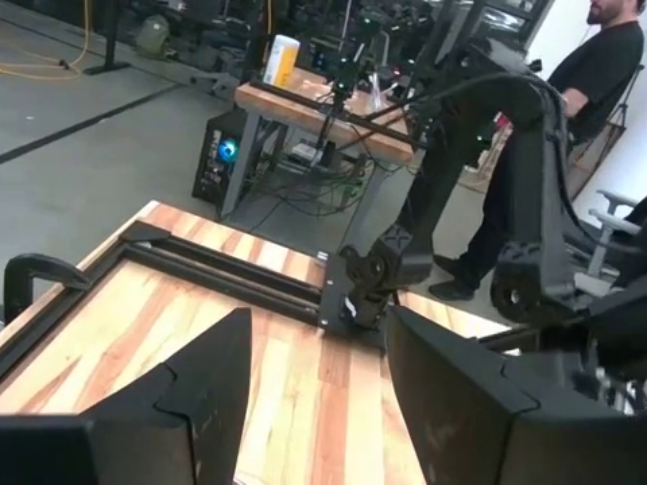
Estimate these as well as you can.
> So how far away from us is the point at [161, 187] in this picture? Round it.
Roughly 256 centimeters from the viewpoint.
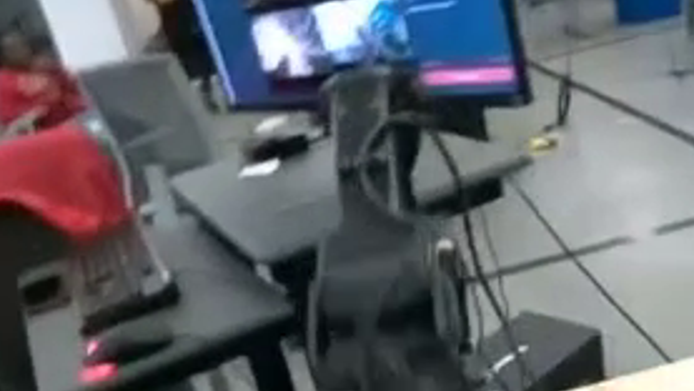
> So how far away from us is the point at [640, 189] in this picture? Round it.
Roughly 368 centimeters from the viewpoint.
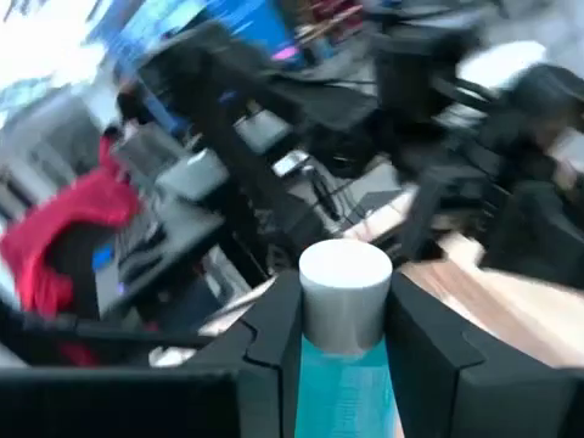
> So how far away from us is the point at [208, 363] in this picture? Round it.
Roughly 6 centimeters from the viewpoint.
